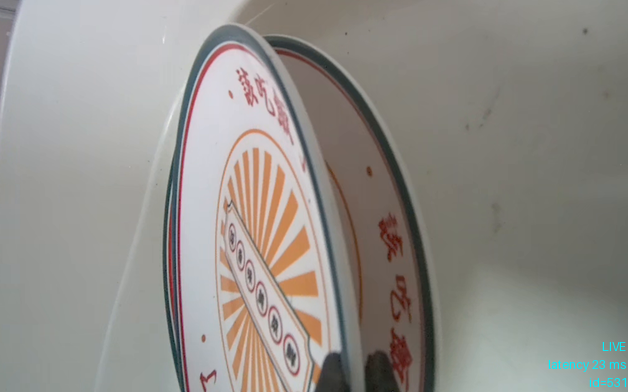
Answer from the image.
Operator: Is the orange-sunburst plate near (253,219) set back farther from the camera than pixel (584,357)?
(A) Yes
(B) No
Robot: A
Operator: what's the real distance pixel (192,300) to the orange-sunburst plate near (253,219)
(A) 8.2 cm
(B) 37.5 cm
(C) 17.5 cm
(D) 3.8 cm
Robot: A
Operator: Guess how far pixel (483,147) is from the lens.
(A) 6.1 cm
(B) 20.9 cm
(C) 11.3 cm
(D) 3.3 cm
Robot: C
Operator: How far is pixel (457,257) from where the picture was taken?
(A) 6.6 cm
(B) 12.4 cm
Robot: B
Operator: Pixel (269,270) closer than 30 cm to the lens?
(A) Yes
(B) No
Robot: A
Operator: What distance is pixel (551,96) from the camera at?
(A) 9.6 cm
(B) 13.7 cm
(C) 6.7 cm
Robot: A
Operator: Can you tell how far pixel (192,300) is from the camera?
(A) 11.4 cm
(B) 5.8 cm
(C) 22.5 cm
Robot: C
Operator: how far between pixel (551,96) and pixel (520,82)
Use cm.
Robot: 0.9 cm.
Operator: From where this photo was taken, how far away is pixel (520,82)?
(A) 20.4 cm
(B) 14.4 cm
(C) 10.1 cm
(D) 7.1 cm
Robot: C
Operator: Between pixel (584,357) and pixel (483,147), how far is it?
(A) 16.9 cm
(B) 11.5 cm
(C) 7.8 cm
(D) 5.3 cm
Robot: D
